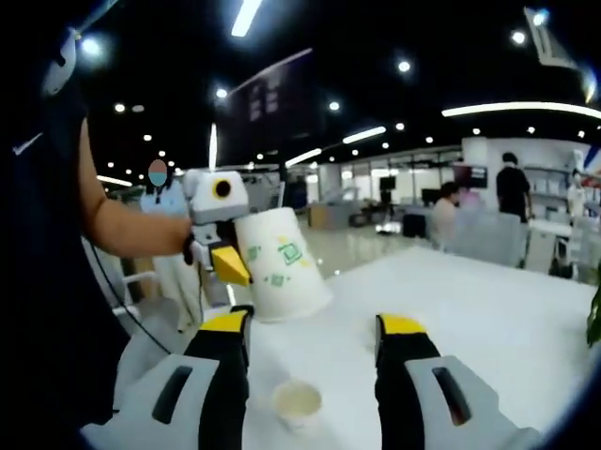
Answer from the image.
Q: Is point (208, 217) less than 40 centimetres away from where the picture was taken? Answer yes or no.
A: Yes
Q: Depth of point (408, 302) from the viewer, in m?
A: 0.564 metres
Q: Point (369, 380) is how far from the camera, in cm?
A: 29.5 centimetres
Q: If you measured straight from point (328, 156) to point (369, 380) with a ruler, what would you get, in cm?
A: 601.5 centimetres
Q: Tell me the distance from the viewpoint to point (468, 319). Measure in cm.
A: 39.4 centimetres
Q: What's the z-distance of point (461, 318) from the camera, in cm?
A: 40.8 centimetres
